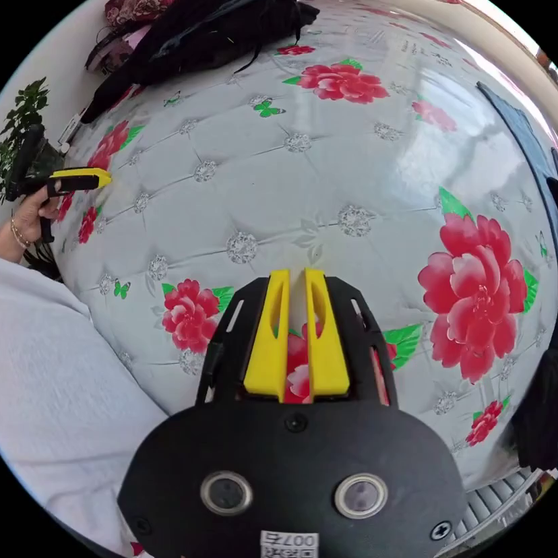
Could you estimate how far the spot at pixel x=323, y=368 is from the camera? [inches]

2.5 in

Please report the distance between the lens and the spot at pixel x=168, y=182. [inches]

7.0 in

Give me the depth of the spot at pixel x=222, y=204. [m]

0.162 m

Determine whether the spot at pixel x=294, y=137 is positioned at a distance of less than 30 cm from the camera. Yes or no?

yes

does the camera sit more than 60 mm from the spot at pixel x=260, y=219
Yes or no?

yes

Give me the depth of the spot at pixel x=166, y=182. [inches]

7.1 in

